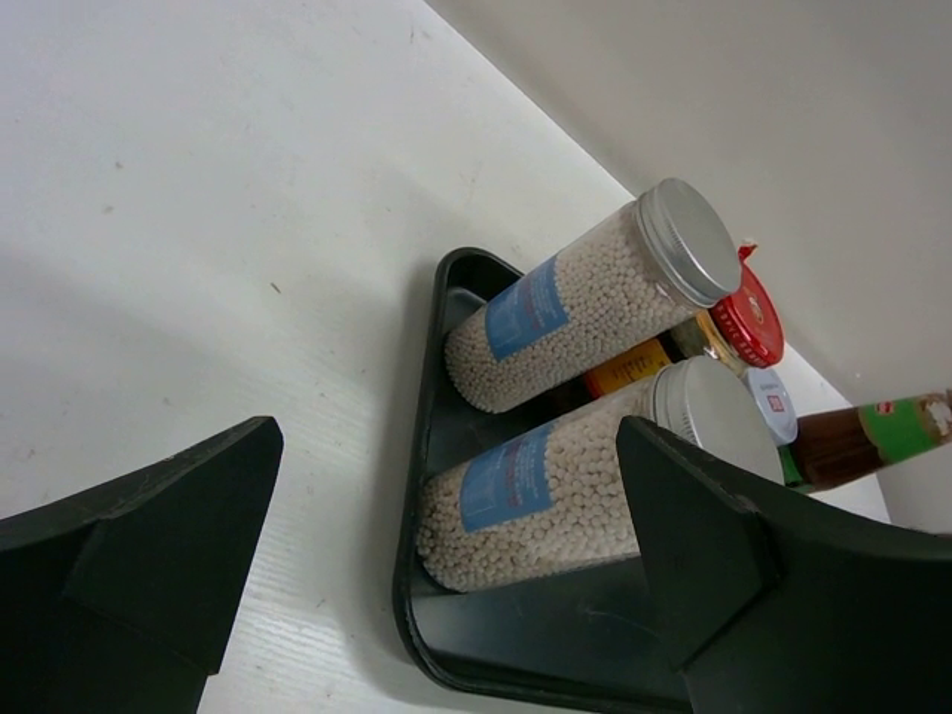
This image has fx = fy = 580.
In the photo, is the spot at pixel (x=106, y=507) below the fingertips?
Yes.

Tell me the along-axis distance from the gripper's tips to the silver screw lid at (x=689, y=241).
10.4 cm.

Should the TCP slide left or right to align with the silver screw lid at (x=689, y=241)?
Right.

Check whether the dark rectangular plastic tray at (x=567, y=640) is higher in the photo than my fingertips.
No.

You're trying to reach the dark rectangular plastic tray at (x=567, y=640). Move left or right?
Right.

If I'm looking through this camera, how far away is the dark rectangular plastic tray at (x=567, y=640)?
30.6 cm.

